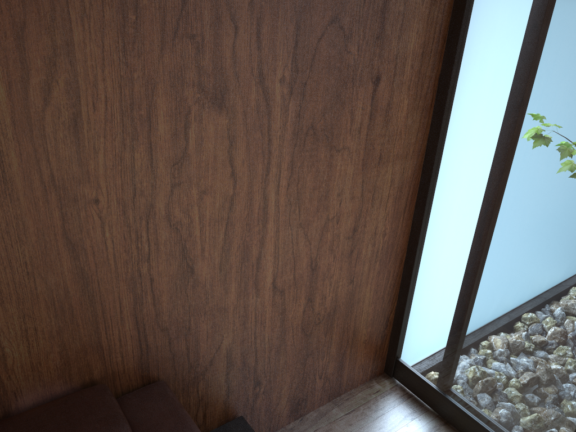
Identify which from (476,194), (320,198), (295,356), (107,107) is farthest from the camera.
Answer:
(295,356)

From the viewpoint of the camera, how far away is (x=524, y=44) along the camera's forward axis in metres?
1.39

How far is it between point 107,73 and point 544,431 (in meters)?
1.63

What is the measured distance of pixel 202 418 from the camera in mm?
1554

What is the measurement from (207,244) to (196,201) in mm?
133

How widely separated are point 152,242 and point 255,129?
0.38 meters

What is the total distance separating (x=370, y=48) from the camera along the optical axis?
139 cm

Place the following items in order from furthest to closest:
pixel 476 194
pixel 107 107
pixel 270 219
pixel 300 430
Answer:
pixel 300 430
pixel 476 194
pixel 270 219
pixel 107 107

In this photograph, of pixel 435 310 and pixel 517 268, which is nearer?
pixel 517 268

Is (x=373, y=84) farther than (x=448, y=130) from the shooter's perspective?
No

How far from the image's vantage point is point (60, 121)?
0.97 metres

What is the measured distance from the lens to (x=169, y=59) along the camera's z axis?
1058 millimetres

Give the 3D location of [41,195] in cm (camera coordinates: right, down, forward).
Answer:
(-51, -5, 101)

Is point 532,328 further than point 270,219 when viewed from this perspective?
Yes

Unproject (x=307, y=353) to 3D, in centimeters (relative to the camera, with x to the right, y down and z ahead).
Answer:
(4, 47, 176)

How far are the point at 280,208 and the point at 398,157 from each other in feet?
1.56

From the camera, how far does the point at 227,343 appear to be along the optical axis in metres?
1.50

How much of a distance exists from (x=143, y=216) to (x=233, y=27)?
48 centimetres

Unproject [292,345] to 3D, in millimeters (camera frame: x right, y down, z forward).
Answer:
(-13, 426, 1685)

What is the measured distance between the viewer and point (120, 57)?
1.00 metres

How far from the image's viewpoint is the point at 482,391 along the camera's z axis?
1754mm

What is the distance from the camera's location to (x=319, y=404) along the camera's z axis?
193cm

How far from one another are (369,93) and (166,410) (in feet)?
3.37
